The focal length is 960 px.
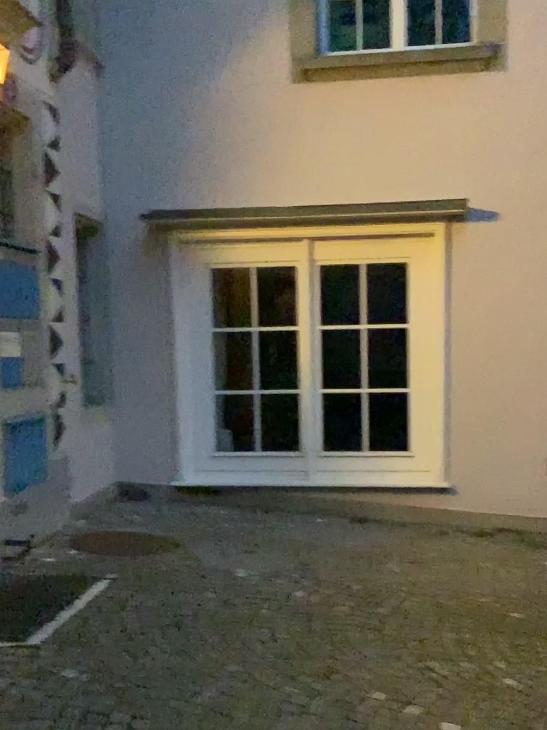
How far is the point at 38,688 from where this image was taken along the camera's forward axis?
3.46 meters

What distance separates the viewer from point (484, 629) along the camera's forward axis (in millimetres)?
4381

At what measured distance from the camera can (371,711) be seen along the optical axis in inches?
135

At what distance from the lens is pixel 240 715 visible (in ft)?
10.9

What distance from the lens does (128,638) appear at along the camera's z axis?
4.01 m

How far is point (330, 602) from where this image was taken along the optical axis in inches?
183
